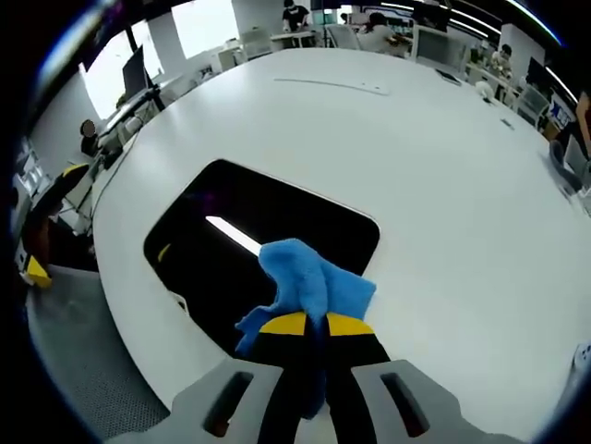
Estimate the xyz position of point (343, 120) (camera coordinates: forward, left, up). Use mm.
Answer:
(258, -54, 158)

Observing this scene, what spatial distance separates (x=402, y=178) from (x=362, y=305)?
14.4cm

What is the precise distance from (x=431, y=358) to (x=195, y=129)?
0.490 metres

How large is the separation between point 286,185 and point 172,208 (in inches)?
5.92

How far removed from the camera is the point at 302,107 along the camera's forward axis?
0.293 metres

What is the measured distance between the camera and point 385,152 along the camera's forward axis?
8.45 inches

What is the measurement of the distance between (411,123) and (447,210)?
0.171m

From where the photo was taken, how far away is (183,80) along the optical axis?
2.884 m

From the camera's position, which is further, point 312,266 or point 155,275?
point 155,275

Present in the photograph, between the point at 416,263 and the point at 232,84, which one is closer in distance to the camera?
the point at 416,263

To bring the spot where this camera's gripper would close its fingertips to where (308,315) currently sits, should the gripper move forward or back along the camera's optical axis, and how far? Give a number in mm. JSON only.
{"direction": "back", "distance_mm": 23}

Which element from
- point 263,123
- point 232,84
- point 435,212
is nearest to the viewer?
point 435,212

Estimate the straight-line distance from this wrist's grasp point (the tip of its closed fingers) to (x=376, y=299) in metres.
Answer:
0.042

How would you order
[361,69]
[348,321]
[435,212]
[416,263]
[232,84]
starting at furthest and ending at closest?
[232,84] → [361,69] → [435,212] → [416,263] → [348,321]

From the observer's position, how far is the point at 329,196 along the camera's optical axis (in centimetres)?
18.8

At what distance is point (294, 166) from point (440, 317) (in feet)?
0.689

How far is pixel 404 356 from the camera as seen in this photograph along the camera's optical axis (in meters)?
0.109

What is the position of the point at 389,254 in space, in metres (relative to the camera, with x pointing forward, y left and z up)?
(0.152, -0.068, -0.024)

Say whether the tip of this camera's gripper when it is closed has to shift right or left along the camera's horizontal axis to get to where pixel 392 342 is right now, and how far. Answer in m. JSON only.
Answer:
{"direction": "right", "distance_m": 0.052}

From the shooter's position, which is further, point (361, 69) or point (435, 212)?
point (361, 69)

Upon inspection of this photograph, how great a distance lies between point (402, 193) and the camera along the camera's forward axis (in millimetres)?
182

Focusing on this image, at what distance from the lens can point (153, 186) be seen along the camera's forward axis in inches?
9.52

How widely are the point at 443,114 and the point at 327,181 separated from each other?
316 mm

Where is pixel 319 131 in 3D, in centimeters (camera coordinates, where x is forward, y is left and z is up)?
(24.7, -1.7, 13.0)

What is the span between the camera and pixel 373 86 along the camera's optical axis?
13.25 inches

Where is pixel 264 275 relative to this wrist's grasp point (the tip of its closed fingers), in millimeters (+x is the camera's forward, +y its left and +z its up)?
(22, 46, 17)

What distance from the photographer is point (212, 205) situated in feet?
0.634
